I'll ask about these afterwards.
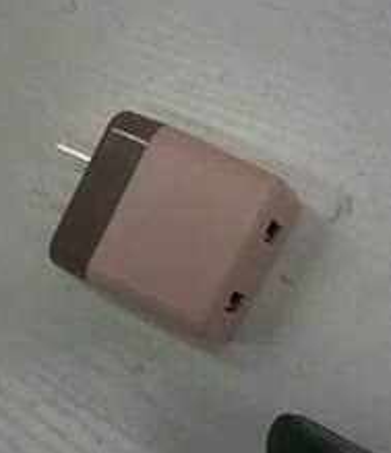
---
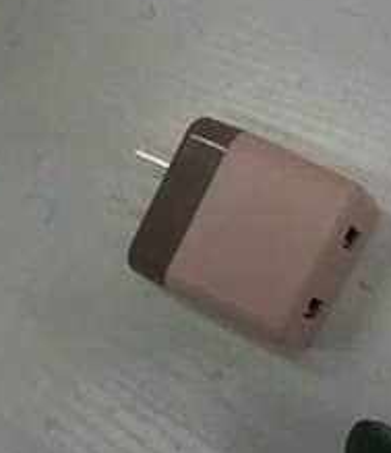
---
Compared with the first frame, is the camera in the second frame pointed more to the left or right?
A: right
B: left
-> B: left
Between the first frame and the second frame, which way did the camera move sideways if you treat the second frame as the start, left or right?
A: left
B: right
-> B: right
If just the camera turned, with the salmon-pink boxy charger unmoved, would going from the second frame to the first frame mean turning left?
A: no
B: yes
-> A: no
